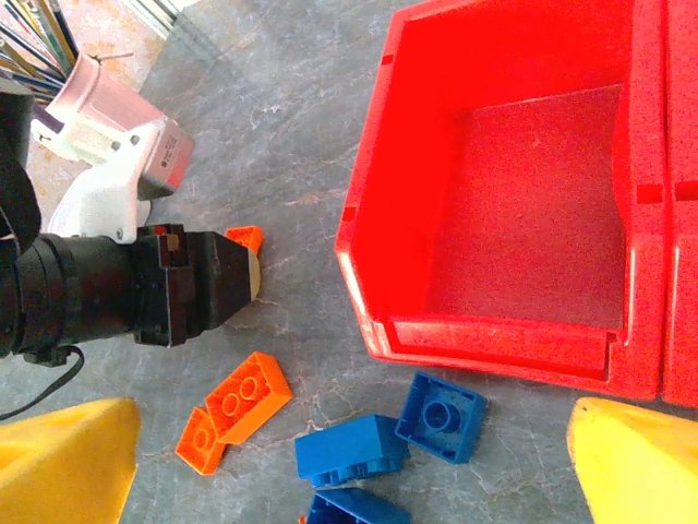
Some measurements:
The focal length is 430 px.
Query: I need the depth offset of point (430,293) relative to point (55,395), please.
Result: -6.3 inches
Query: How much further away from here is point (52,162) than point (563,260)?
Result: 14.2 inches
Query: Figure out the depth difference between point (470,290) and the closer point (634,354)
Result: 3.3 inches
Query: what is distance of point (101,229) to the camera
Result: 9.4 inches
